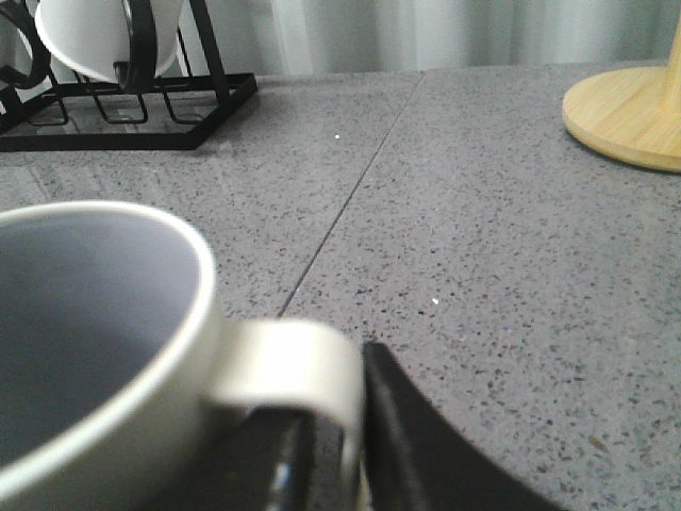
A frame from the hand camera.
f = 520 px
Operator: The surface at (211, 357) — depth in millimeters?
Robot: 84 millimetres
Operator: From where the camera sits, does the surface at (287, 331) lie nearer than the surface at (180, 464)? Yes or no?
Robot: no
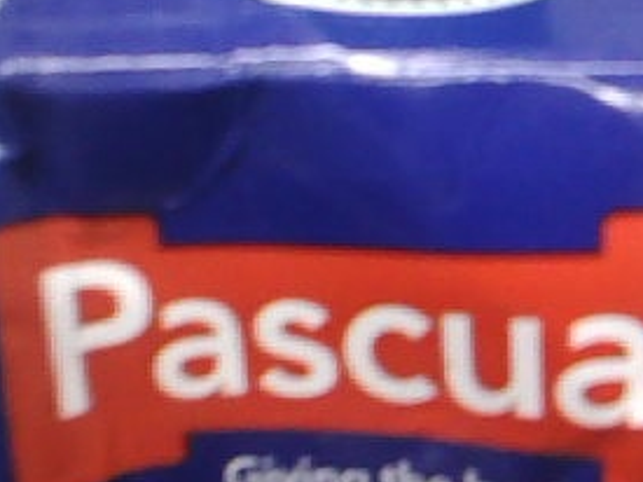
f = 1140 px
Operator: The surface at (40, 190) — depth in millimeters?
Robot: 66 millimetres
